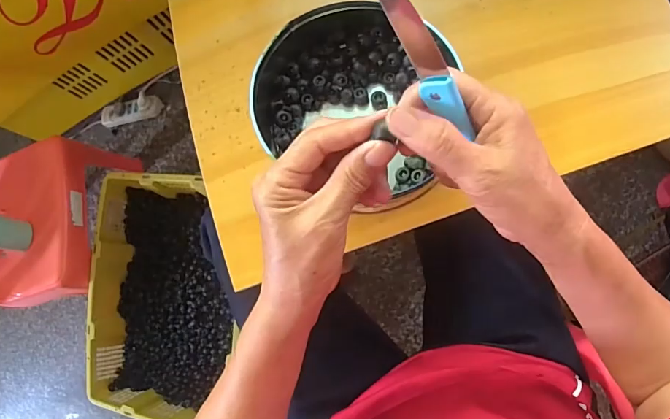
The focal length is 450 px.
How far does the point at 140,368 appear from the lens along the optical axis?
0.862m

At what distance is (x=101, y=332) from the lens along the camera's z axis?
83.2 cm

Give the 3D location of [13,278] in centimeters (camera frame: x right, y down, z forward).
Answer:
(-69.1, 12.7, 76.9)

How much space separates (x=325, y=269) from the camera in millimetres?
282

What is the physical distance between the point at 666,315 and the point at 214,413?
0.352 m

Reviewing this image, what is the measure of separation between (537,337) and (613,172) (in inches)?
23.83

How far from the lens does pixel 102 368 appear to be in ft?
2.715

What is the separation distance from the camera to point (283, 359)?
0.307m

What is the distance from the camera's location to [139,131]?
1.109m

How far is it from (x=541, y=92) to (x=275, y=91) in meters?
0.274

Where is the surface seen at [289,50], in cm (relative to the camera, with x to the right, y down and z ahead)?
(-4.9, -16.6, 44.8)

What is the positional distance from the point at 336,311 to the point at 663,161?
869mm

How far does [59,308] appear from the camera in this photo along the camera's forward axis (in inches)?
42.46

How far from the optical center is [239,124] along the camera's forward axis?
1.538ft

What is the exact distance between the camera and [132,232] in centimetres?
90.7

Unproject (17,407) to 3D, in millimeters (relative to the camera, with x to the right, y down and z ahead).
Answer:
(-1029, 586, 1055)
